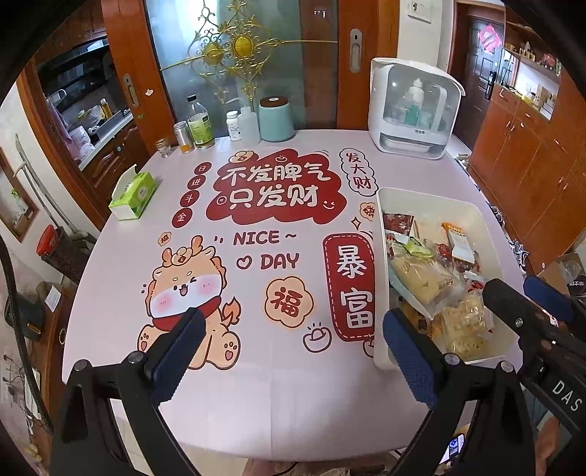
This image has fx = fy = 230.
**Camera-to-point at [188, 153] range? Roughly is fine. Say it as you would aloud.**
six hundred eighty-four millimetres

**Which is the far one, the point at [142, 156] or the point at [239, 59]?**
the point at [142, 156]

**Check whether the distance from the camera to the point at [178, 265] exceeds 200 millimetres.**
yes

